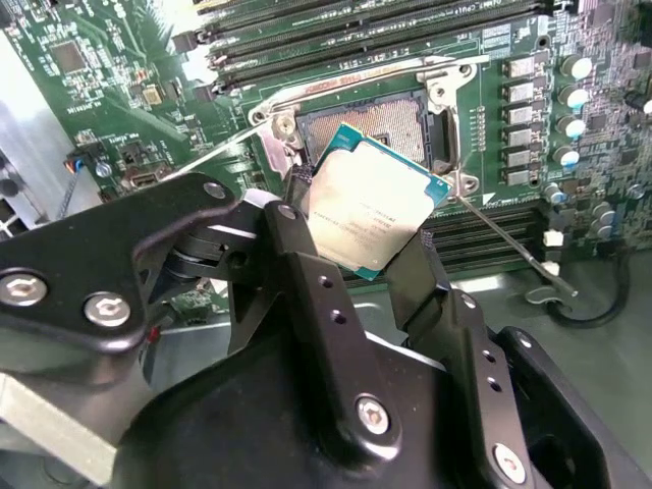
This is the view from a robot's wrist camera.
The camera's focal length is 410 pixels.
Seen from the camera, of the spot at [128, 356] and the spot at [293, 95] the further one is the spot at [293, 95].
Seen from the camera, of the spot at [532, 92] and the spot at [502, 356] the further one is the spot at [532, 92].
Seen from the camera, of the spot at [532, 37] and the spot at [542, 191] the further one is the spot at [542, 191].
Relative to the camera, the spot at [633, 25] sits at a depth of 16.1 centimeters.
